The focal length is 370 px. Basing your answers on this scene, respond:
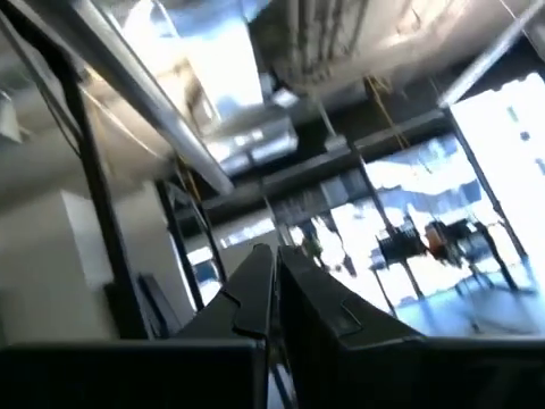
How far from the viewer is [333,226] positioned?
4688 mm

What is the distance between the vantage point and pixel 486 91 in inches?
185.48

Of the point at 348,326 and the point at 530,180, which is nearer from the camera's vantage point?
the point at 348,326

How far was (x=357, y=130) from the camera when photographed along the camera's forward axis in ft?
15.35

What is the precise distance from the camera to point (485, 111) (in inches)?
186.15

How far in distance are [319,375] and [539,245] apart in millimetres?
5502

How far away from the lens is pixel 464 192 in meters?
4.70

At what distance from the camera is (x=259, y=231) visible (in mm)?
4674

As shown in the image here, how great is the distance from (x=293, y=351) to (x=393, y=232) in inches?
189.27

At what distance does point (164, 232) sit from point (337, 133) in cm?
246.7

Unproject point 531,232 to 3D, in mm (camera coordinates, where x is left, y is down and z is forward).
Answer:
(-3067, 331, 4576)

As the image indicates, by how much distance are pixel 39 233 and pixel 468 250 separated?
4.96 meters

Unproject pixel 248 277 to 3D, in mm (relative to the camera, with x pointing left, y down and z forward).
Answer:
(6, 16, 81)

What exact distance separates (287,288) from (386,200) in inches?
190.45

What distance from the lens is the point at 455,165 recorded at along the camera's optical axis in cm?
473.3

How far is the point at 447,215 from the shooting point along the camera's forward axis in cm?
467.3

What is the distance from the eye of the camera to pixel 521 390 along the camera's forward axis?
0.04 m

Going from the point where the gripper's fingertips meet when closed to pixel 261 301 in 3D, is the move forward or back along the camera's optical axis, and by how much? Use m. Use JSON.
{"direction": "back", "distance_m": 0.038}

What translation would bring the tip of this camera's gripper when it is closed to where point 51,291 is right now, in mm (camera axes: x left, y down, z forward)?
(2381, 918, 3679)

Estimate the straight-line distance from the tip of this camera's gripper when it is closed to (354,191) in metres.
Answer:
4.75

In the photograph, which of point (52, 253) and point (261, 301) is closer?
point (261, 301)

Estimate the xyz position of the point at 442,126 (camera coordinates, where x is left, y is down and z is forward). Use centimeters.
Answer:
(-211.3, -97.3, 476.6)

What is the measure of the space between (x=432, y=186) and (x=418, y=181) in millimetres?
176

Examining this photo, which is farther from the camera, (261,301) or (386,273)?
(386,273)

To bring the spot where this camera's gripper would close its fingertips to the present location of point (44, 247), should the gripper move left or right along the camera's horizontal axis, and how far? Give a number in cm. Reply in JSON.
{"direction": "left", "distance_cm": 251.6}
